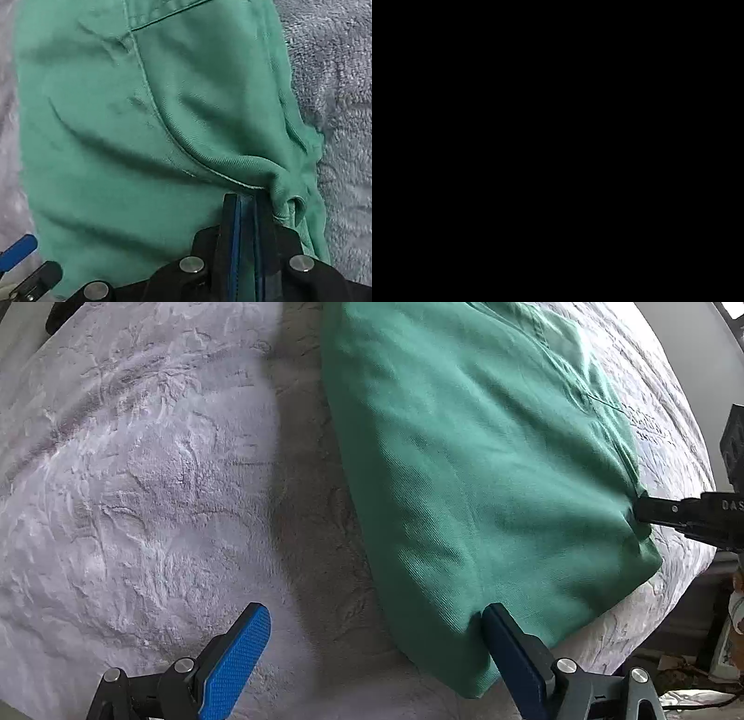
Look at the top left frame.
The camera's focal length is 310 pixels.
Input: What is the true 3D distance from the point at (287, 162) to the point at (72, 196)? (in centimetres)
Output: 14.8
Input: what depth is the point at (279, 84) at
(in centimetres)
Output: 11.2
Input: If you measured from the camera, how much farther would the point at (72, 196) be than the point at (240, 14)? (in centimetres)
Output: 9.6
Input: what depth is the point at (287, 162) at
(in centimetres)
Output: 10.6
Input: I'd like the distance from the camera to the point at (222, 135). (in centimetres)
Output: 11.7
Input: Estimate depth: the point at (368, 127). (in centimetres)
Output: 10.0
